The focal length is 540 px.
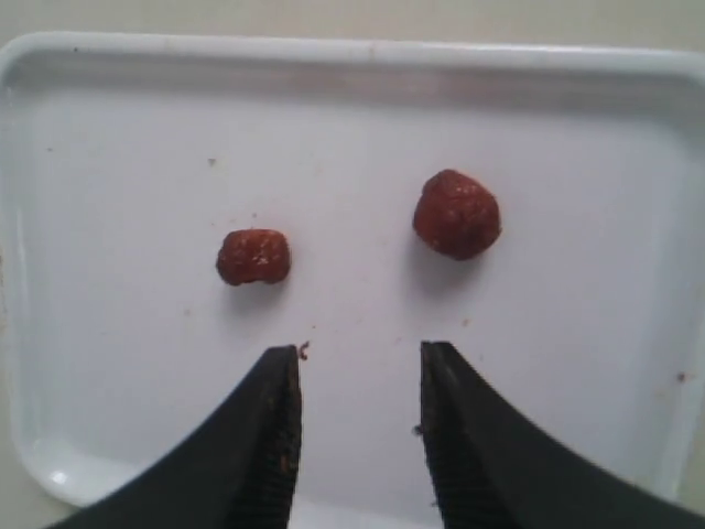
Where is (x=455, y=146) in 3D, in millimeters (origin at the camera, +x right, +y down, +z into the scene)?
(34, -30, 174)

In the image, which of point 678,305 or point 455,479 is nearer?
point 455,479

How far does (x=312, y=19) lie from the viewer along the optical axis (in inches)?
6.80

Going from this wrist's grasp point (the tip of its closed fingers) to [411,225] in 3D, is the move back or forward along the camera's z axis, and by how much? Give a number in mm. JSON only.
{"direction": "forward", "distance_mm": 64}

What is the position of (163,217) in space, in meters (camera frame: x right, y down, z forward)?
(-0.069, -0.008, 0.202)

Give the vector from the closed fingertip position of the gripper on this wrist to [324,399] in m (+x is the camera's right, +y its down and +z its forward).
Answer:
(-0.012, 0.029, 0.088)

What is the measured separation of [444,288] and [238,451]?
0.12m

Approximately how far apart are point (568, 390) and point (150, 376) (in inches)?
6.29

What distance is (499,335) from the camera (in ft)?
0.61

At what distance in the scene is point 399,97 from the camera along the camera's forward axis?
173 millimetres

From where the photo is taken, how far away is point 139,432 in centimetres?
23.0

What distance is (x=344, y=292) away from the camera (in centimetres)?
19.5

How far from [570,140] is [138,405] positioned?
0.19 m

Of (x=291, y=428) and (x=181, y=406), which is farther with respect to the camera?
(x=181, y=406)

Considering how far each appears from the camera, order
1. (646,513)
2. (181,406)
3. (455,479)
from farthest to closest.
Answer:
(181,406) → (455,479) → (646,513)

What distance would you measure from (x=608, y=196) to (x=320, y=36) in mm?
103

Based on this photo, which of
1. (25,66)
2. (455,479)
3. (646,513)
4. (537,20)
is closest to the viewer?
(646,513)

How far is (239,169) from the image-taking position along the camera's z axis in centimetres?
19.1

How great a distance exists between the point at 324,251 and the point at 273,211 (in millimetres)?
23

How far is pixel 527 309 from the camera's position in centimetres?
18.3

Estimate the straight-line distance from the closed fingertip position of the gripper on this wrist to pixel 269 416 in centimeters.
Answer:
3.3

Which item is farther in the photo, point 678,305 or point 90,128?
point 90,128

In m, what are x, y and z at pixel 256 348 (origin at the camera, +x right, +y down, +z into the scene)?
(-0.036, 0.042, 0.208)

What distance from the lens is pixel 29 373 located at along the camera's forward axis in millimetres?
230

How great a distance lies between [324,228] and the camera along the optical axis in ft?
0.62

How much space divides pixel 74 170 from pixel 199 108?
0.06 meters

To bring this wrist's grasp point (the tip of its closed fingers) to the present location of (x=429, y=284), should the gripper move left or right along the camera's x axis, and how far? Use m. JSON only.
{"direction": "right", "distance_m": 0.026}
